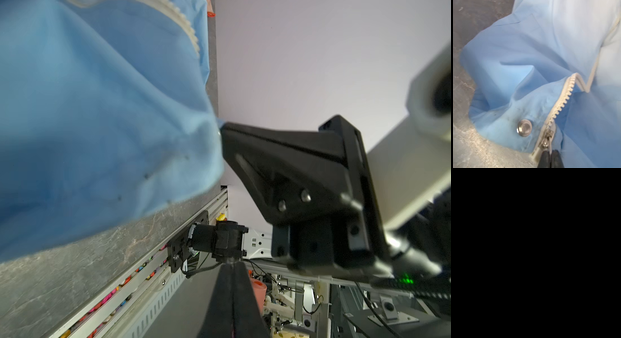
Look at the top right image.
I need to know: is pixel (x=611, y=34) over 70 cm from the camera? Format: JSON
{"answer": false}
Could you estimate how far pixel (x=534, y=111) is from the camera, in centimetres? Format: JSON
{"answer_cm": 11.4}
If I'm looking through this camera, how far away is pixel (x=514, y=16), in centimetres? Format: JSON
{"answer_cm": 29.2}
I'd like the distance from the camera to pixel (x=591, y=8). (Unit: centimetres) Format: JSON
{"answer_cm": 26.6}
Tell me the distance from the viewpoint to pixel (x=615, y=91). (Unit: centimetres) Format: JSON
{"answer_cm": 26.6}
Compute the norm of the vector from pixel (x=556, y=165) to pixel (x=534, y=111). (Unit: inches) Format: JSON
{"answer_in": 1.7}
